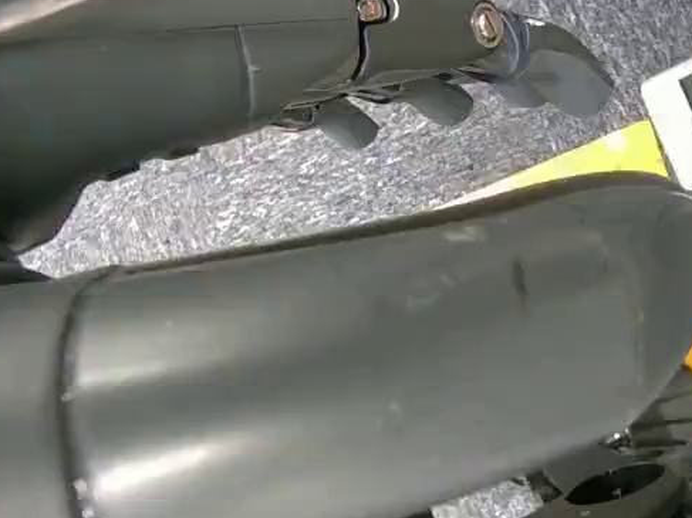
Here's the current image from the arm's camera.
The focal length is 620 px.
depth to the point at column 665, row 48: 0.48 metres
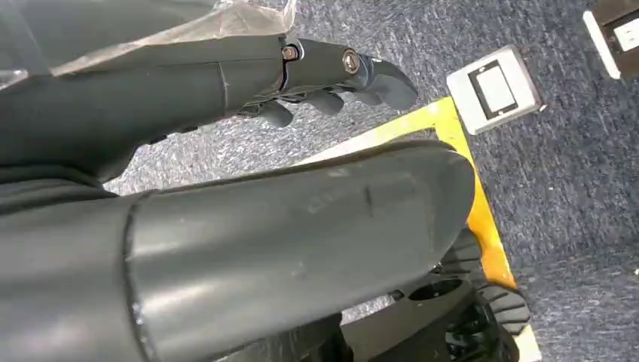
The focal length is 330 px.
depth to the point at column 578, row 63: 0.44 metres
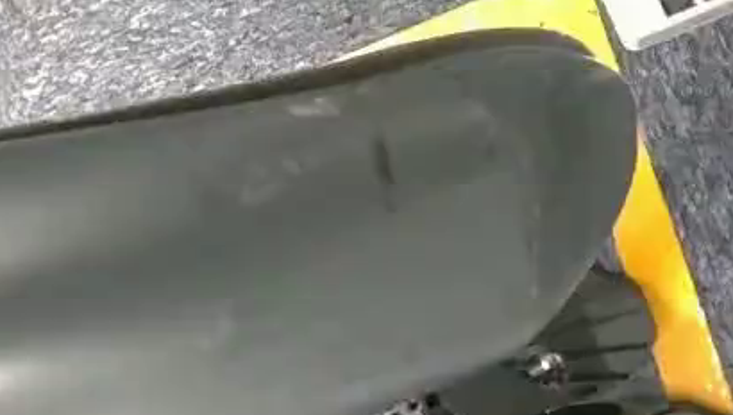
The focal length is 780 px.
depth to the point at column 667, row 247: 0.53 metres
